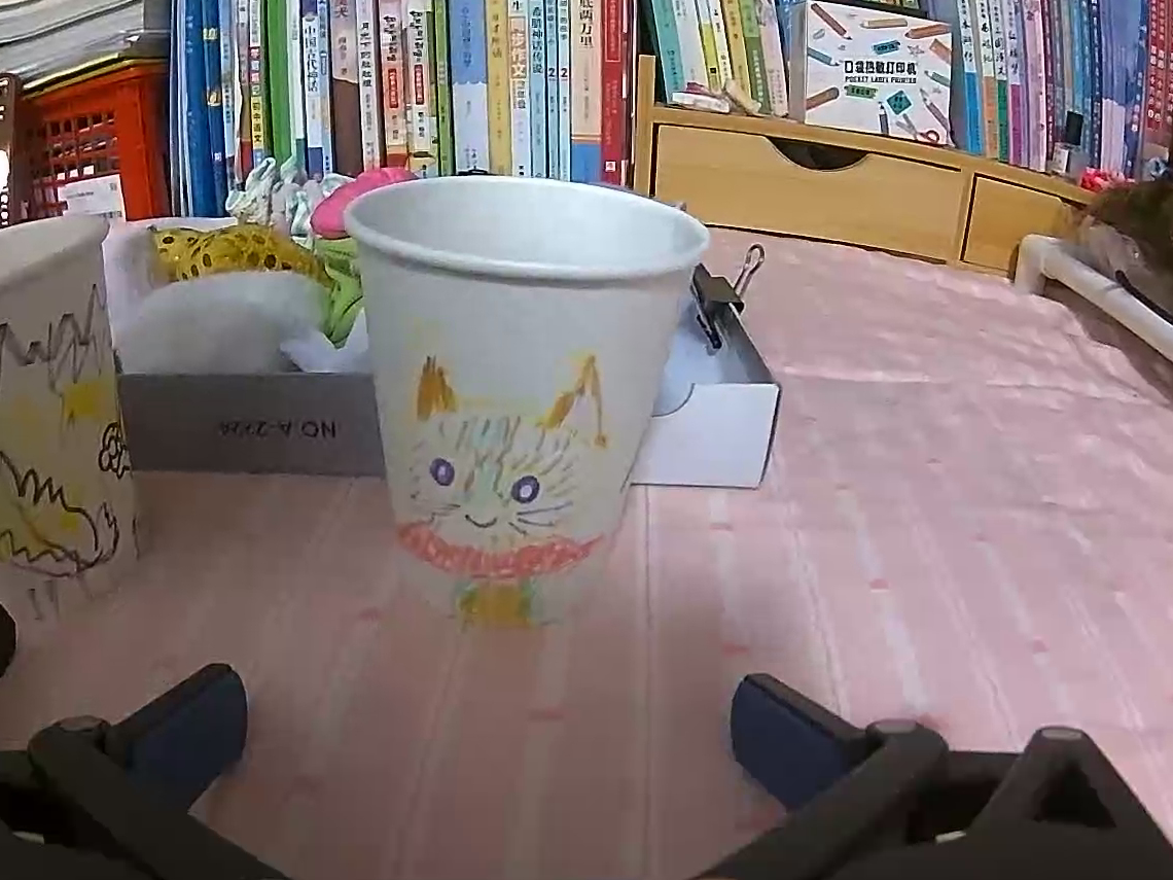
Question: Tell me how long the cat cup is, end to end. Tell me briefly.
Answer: Somewhere around 10.1 cm.

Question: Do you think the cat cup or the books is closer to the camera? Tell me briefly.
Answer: The cat cup is closer.

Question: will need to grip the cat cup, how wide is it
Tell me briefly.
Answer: I'd estimate 5.9 cm.

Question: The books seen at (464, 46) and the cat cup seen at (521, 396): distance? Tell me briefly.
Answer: Close to 49.8 cm.

